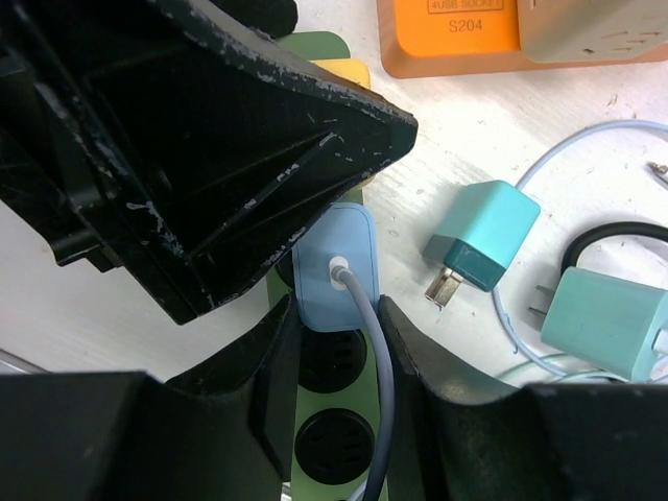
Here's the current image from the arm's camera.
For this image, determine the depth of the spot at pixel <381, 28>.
About 194 millimetres.
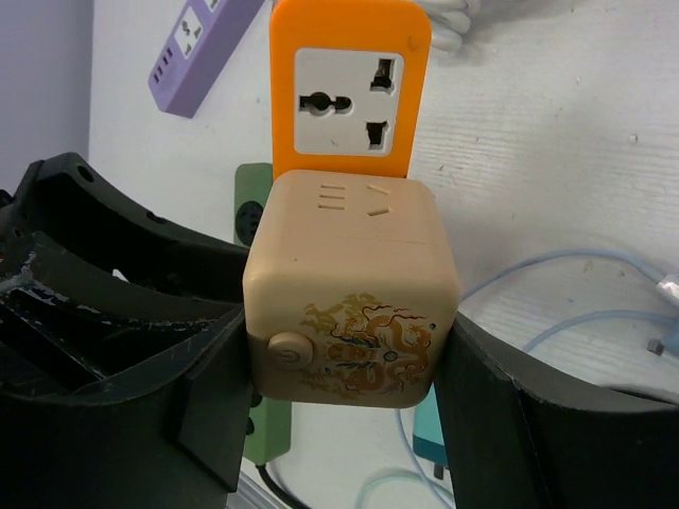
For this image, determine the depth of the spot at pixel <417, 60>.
About 120 millimetres.
